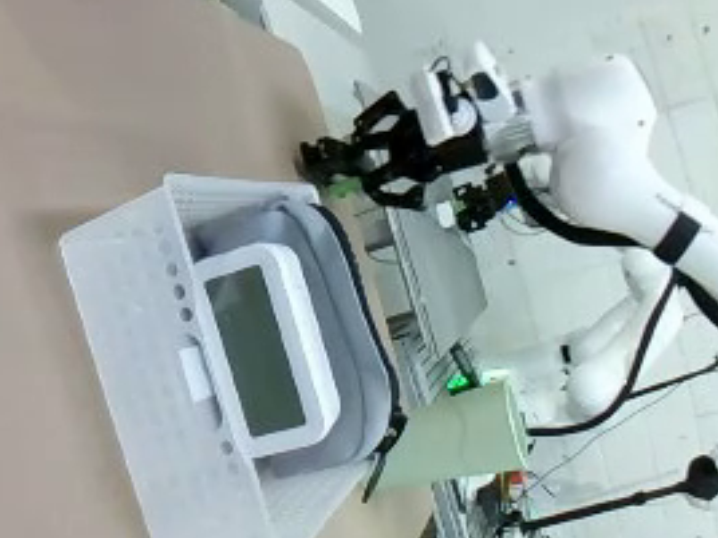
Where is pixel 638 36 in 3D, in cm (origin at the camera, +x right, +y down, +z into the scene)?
(92.5, -77.4, 306.2)

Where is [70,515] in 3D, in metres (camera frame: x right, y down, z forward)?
(-0.137, 0.117, 0.438)

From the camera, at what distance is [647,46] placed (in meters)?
3.054

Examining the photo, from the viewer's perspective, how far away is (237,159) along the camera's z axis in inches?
32.01

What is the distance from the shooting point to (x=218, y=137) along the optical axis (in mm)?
792

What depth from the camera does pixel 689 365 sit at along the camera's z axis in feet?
9.873

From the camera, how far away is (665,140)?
306.7cm

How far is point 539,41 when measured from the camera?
315.4cm

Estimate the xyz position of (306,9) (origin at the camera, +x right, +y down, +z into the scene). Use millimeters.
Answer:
(-85, -465, 1696)

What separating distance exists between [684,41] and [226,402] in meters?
2.907

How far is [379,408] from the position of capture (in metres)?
0.665

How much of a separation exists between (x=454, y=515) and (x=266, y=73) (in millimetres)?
1330

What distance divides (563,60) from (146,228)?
285.0 cm

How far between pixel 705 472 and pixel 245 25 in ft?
5.866

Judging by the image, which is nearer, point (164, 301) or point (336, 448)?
point (164, 301)

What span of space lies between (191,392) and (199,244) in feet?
0.670

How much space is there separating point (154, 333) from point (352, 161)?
57.5cm

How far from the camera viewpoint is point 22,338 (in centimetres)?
44.6

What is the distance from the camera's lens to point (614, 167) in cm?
92.6
